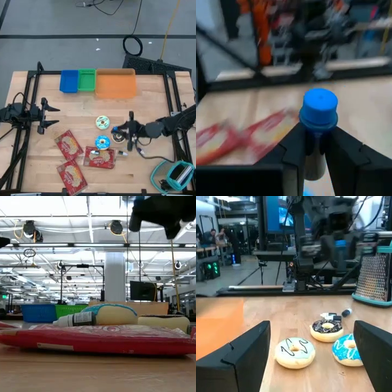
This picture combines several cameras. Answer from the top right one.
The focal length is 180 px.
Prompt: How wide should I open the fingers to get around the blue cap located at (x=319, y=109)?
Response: about 18 millimetres

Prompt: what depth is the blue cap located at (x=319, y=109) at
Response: about 81 millimetres

